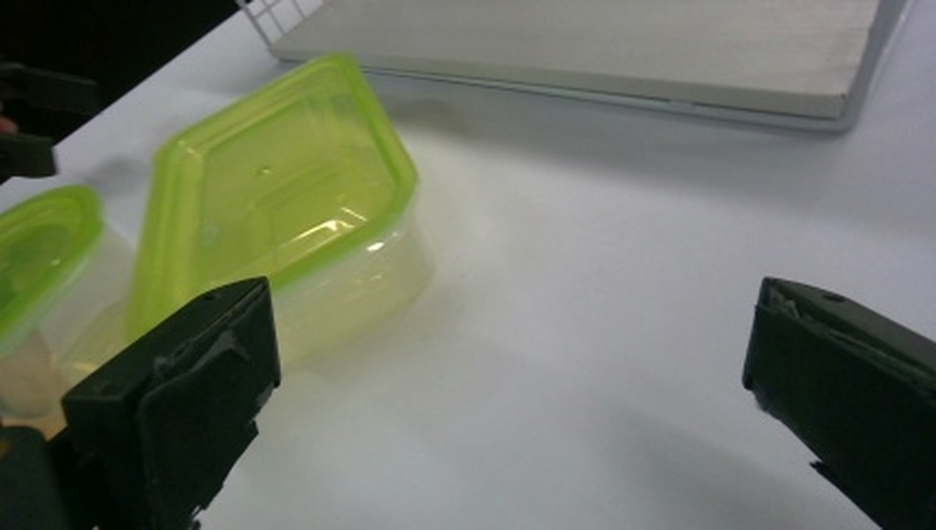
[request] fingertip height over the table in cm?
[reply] 5.1
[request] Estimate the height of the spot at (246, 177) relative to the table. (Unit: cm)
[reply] 2.5
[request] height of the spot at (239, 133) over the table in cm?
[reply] 4.2
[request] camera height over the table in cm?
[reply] 14.2
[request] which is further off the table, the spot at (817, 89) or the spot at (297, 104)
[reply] spot at (297, 104)
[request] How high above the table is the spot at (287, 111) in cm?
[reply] 4.0
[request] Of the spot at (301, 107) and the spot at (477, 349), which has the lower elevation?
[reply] spot at (477, 349)
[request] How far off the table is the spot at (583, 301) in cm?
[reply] 0.0
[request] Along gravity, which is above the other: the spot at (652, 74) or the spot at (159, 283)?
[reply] spot at (159, 283)
